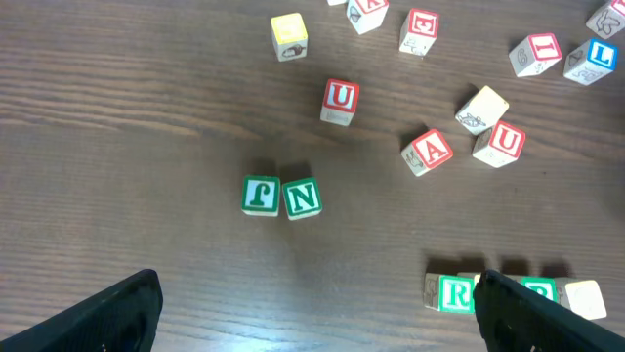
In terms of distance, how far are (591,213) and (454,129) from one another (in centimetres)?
16.0

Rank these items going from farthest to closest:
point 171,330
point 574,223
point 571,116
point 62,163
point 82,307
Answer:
point 571,116
point 574,223
point 62,163
point 171,330
point 82,307

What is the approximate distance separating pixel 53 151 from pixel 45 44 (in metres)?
0.114

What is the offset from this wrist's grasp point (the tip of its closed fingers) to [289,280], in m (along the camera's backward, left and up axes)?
(-0.186, 0.021, -0.058)

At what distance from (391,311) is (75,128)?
0.338 meters

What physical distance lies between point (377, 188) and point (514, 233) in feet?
0.460

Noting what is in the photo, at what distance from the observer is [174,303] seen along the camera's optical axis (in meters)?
0.270

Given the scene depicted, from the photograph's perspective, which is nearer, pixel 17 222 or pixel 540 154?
pixel 17 222

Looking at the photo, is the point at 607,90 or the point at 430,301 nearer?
the point at 430,301

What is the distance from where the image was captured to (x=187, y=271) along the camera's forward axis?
0.277 meters

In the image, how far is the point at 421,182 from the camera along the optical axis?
12.22 inches

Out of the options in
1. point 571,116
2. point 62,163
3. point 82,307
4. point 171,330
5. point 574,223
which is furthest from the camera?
point 571,116

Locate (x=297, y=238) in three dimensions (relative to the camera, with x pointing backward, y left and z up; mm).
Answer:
(-290, 16, -56)

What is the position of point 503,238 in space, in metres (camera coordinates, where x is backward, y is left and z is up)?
(-0.304, -0.182, -0.059)

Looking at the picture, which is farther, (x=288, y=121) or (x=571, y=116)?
(x=571, y=116)

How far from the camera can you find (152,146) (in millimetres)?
299

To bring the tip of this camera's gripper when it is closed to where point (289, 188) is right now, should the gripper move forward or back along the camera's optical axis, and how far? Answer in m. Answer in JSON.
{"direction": "forward", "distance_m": 0.174}

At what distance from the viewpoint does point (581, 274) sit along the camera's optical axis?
30.1cm

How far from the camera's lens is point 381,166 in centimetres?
31.1

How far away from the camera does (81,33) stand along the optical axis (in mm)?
320

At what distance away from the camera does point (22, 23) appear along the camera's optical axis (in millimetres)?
317

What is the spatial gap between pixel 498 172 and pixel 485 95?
7.9 centimetres

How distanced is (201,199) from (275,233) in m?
0.075

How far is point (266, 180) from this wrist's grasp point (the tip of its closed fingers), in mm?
181

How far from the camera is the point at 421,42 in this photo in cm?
32.4

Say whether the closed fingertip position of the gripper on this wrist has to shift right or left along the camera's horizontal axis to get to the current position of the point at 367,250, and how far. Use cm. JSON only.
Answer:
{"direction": "right", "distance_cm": 5.0}

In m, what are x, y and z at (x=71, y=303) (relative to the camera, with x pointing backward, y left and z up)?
(-0.264, 0.204, -0.107)
